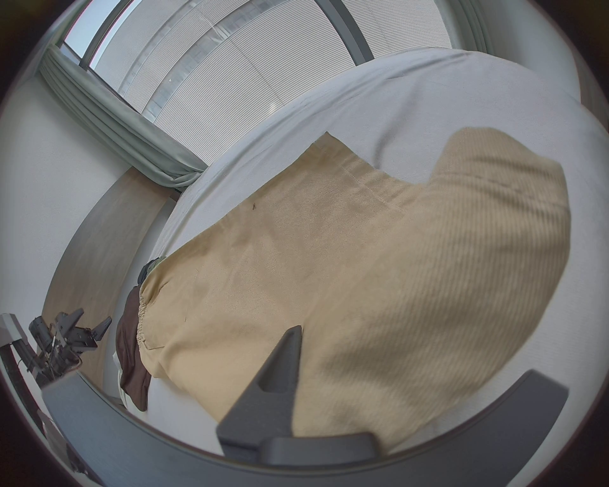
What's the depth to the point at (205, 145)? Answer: About 973 millimeters
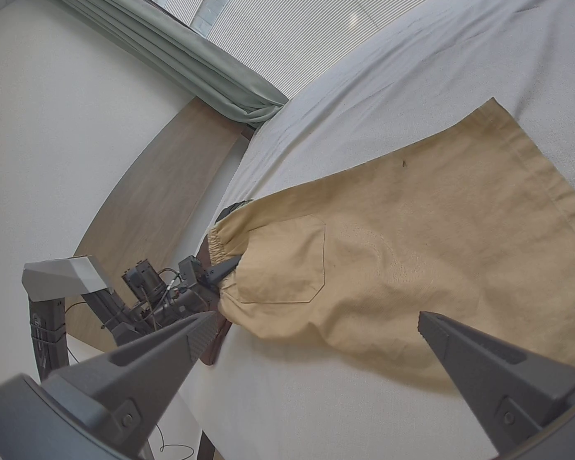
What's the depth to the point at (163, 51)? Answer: About 932 millimeters
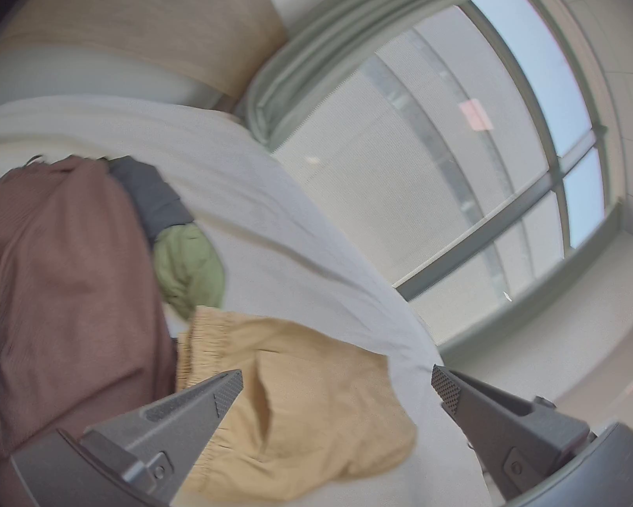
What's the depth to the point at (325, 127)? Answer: About 1020 millimeters
